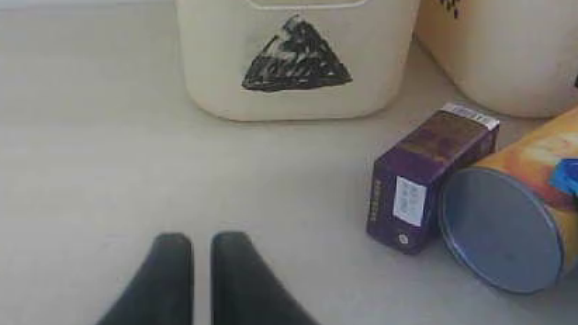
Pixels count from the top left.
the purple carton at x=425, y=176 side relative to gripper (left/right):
Right.
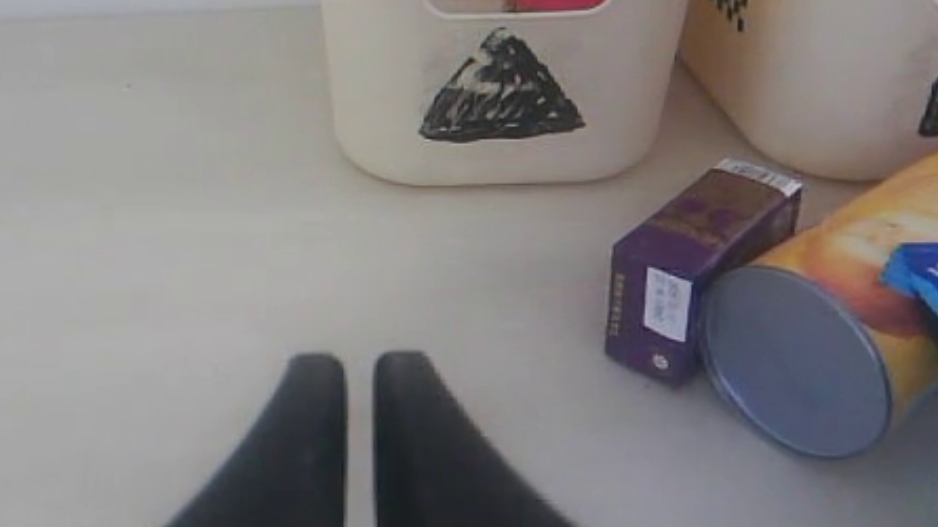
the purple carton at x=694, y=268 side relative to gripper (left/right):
Right.
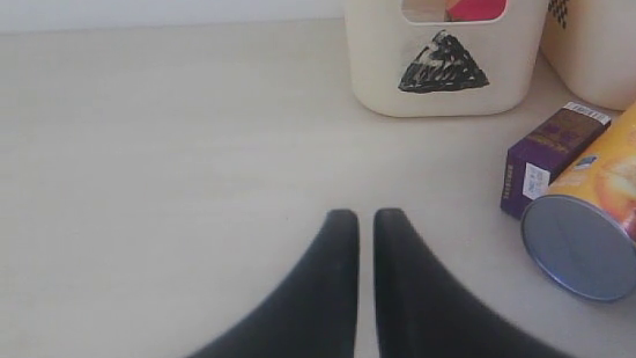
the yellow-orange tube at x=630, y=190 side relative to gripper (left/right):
Right.
